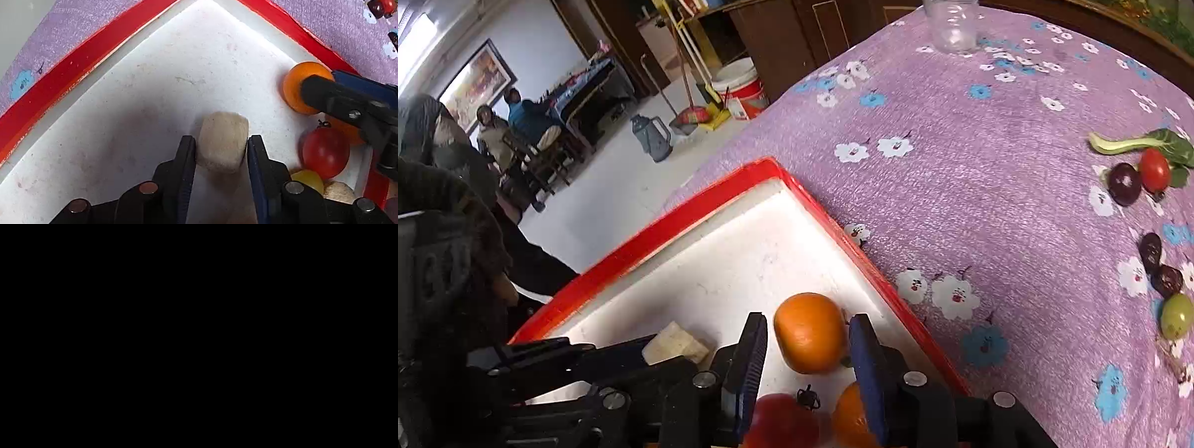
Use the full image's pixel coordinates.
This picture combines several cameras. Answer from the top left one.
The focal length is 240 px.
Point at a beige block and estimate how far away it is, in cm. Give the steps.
Pixel: (222, 145)
Edges: (216, 171), (226, 111)
Size in the image = √((226 - 216)² + (171 - 111)²) = 61 px
Real size ≈ 2.9 cm
Depth = focal length · real size / size in the image = 240 · 2.9 / 61 = 11.4 cm
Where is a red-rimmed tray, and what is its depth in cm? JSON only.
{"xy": [85, 59], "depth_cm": 11.1}
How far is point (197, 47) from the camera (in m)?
0.163
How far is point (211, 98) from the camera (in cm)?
14.7
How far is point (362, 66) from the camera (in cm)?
22.1
